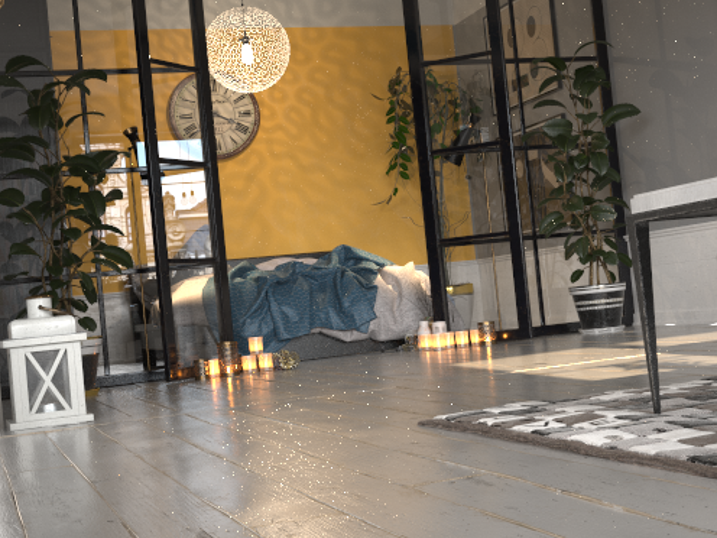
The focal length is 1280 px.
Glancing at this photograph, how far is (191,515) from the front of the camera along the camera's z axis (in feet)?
7.33

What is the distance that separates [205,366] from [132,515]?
476 centimetres

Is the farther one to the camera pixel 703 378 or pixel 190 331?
pixel 190 331

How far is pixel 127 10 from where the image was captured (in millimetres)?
7510

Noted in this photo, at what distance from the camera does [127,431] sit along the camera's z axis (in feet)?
13.5

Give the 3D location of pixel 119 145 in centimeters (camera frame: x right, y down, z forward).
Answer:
(-136, -71, 745)

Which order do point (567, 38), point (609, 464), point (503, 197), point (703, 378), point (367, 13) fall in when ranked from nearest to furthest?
point (609, 464)
point (703, 378)
point (503, 197)
point (567, 38)
point (367, 13)

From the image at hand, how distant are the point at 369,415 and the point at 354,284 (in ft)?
14.8

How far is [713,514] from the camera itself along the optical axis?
1.70 meters

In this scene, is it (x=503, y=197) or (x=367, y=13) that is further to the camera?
(x=367, y=13)

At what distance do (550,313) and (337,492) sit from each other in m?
6.00

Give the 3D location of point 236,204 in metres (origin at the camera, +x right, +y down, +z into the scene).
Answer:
(-0.97, -0.52, 10.33)

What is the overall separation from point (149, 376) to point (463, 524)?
574 centimetres

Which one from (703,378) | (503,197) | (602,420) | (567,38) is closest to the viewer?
(602,420)

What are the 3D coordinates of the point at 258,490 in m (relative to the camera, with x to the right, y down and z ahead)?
(-0.19, 0.42, 2.44)

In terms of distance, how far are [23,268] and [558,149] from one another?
337 centimetres

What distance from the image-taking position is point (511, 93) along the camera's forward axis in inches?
322

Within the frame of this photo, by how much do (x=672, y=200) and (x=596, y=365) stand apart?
2320 millimetres

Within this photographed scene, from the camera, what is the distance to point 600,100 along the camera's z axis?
8.35 m

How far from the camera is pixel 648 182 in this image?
801cm

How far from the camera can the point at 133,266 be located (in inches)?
293

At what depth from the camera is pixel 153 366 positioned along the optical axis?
24.4 ft
